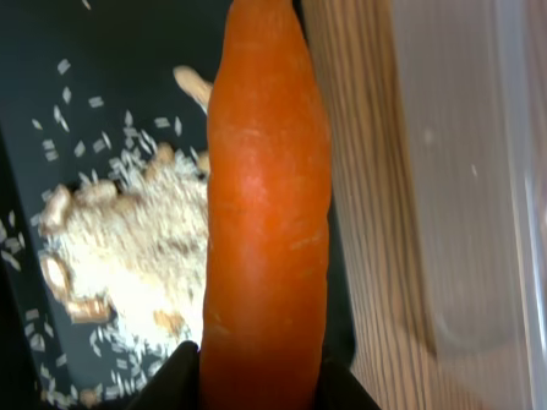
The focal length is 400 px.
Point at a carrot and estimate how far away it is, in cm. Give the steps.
Position in the image: (268, 127)
Opposite edges: (209, 218), (325, 222)
Size in pixels = sqrt((325 - 209)**2 + (222 - 218)**2) = 116 px
Physical size ~ 2.3 cm
Distance = focal length * physical size / size in pixels = 400 * 2.3 / 116 = 7.9 cm
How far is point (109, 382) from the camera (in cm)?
23.3
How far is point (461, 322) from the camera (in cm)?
24.9
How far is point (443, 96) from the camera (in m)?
0.24
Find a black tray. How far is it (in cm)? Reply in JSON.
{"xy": [124, 41], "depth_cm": 21.2}
